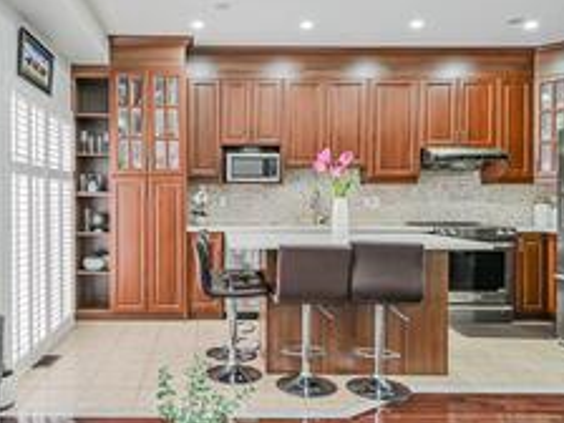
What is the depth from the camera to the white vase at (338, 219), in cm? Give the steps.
Opposite edges: (340, 196), (339, 241)
Actual size across the line of sight ≈ 30.7 cm
Size in the image = sqrt((340 - 339)^2 + (241 - 196)^2) = 45 px
Focal length ≈ 590 px
Depth = focal length * actual size / size in the image = 590 * 30.7 / 45 = 402.5 cm
